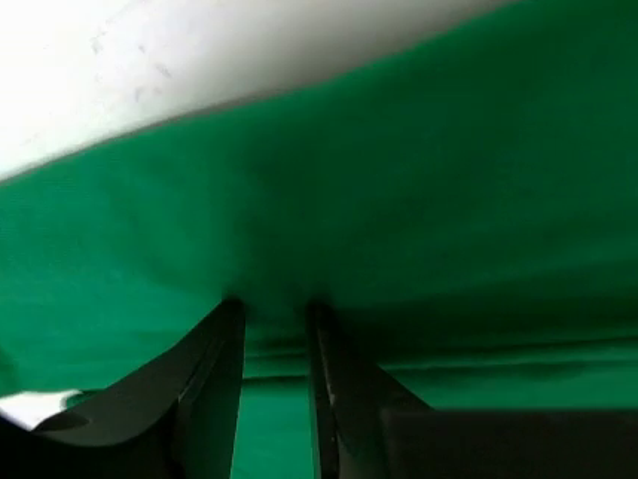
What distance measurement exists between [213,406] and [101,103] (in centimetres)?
6.1

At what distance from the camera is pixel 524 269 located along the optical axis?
0.375 ft

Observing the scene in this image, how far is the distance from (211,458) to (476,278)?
64 mm

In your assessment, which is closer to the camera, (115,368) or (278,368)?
(278,368)

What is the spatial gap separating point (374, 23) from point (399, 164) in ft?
0.082

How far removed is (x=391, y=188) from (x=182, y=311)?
0.238ft

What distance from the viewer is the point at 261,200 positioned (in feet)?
0.372

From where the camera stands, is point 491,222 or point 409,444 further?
point 491,222

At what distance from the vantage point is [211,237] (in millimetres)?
125

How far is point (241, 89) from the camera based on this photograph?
0.097m

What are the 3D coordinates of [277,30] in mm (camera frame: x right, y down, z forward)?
(-6, -31, 88)

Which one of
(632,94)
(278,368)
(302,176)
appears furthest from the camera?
(278,368)

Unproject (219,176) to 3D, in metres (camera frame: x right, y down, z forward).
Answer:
(-0.019, -0.012, 0.110)

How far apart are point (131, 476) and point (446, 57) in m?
0.068

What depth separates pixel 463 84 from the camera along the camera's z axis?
0.087 metres

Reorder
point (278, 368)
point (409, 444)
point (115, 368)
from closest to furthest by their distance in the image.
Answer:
1. point (409, 444)
2. point (278, 368)
3. point (115, 368)

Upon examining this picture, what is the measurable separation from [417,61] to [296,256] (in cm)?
5.3

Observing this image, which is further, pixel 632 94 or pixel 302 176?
pixel 302 176

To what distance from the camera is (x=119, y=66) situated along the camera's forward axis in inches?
3.88

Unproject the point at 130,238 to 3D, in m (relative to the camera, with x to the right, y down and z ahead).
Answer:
(-0.043, 0.000, 0.130)

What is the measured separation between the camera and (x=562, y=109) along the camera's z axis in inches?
3.41

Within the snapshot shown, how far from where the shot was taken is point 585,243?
0.106 m

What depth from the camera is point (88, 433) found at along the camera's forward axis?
6.6 cm
